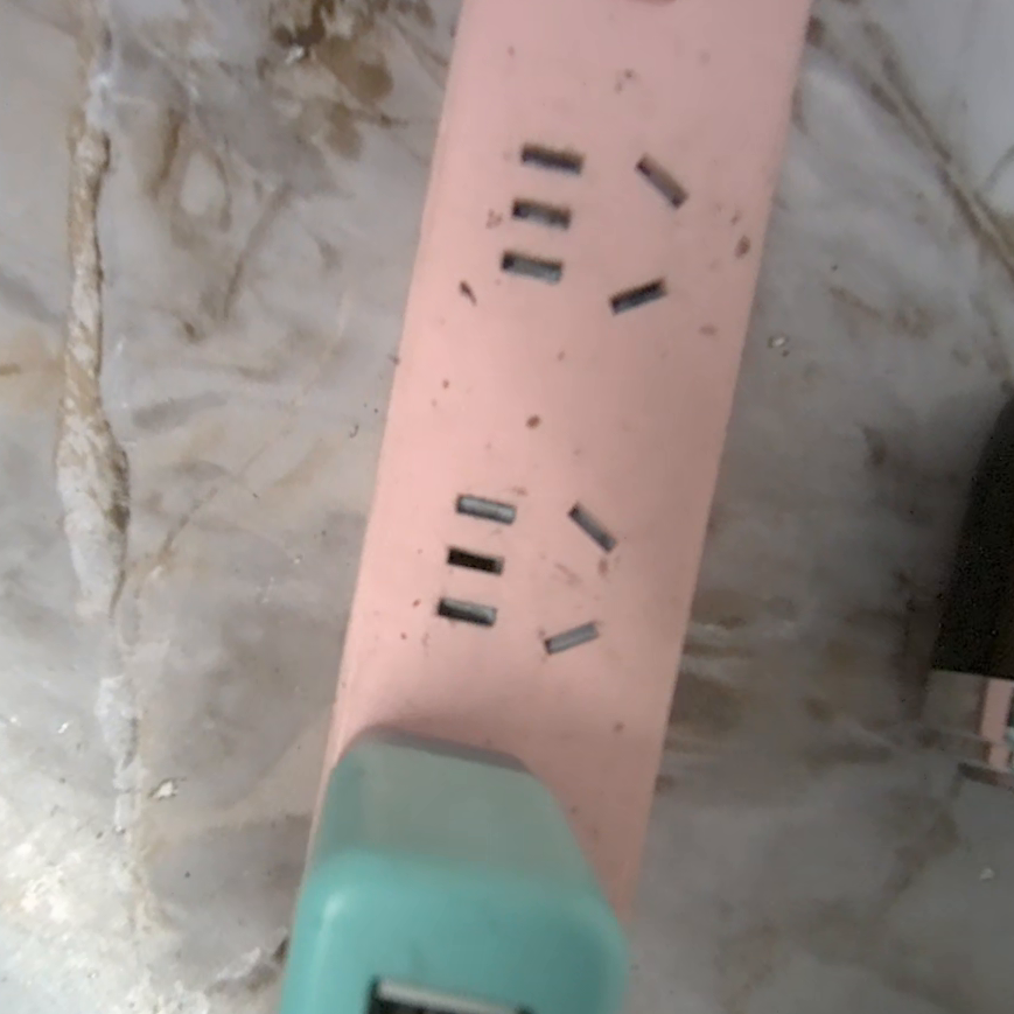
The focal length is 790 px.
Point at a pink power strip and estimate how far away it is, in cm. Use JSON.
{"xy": [626, 56], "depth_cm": 9.9}
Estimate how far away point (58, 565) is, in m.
0.123
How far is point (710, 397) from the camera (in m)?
0.102
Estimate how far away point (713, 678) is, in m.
0.140
